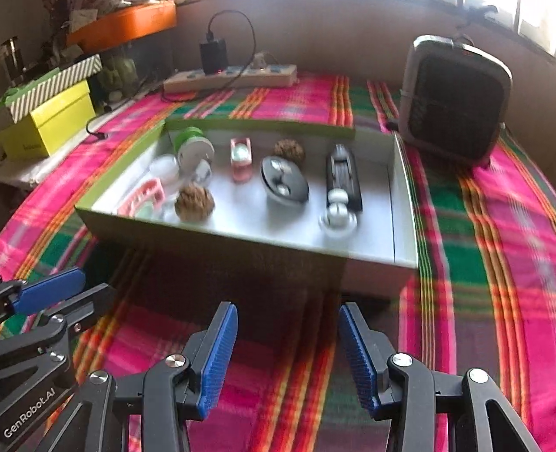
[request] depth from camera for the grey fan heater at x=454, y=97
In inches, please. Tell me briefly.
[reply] The camera is separated from the grey fan heater at x=454, y=97 by 7.9 inches.
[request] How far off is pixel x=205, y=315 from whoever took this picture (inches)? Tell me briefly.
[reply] Pixel x=205, y=315 has a depth from the camera of 5.8 inches.
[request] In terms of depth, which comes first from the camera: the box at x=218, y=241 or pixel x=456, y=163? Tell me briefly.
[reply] For the box at x=218, y=241 versus pixel x=456, y=163, closer to the camera is the box at x=218, y=241.
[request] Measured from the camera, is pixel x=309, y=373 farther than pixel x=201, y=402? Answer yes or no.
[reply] yes
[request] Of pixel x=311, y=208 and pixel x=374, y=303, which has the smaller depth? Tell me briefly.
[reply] Weighing pixel x=311, y=208 against pixel x=374, y=303 for camera distance, the nearer is pixel x=374, y=303.
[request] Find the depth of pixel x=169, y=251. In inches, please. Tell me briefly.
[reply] The camera sees pixel x=169, y=251 at a depth of 6.6 inches.
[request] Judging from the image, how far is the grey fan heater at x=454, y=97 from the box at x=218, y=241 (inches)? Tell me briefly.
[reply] Going straight from the grey fan heater at x=454, y=97 to the box at x=218, y=241 covers 10.0 inches.
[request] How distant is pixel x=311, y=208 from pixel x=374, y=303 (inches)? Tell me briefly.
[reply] Going straight from pixel x=374, y=303 to pixel x=311, y=208 covers 3.4 inches.
